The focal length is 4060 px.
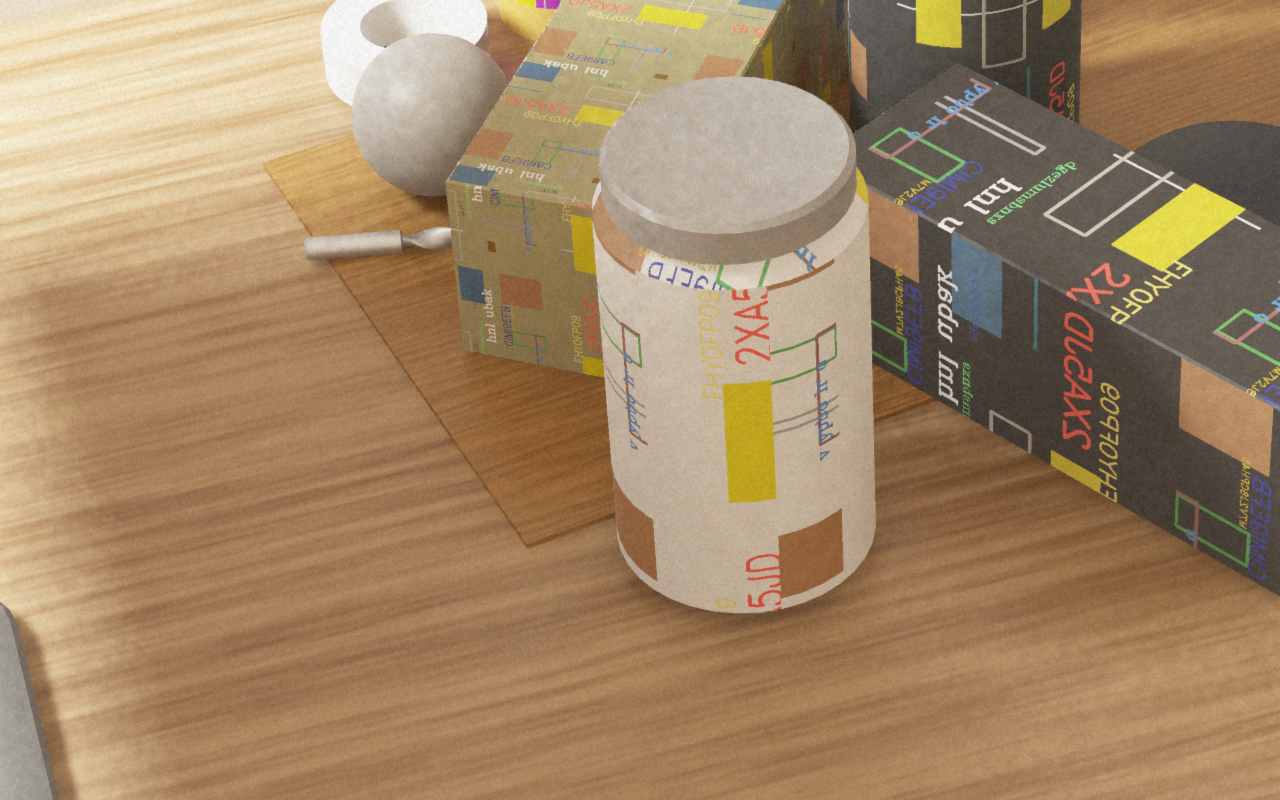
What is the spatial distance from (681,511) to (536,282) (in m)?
0.132

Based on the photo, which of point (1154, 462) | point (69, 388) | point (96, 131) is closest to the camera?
point (1154, 462)

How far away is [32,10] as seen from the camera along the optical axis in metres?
2.788

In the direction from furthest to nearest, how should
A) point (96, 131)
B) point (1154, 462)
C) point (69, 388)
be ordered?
point (96, 131), point (69, 388), point (1154, 462)

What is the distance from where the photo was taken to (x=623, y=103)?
1336mm

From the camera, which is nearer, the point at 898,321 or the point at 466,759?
the point at 466,759

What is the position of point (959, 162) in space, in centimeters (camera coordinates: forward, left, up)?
(129.8, -10.2, 7.6)

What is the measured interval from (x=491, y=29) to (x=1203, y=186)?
295mm

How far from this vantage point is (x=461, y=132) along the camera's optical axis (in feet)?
4.546

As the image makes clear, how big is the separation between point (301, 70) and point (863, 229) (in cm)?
36.6

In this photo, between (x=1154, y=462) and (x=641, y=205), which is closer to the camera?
(x=641, y=205)

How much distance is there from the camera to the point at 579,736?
1219mm

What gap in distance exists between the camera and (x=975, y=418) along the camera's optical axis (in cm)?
131.3

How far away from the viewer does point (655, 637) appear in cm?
125.0

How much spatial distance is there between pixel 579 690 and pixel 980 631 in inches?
4.90

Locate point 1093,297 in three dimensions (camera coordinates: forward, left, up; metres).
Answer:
(1.243, -0.139, 0.031)

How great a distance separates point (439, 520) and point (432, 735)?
0.096 meters

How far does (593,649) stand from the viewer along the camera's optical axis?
124.7 cm

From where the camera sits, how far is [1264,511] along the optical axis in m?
1.229

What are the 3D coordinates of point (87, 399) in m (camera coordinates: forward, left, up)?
(1.352, 0.184, 0.000)

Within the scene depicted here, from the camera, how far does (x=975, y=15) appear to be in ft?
4.388

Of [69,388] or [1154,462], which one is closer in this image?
[1154,462]

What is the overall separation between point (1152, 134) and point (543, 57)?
22.4 centimetres
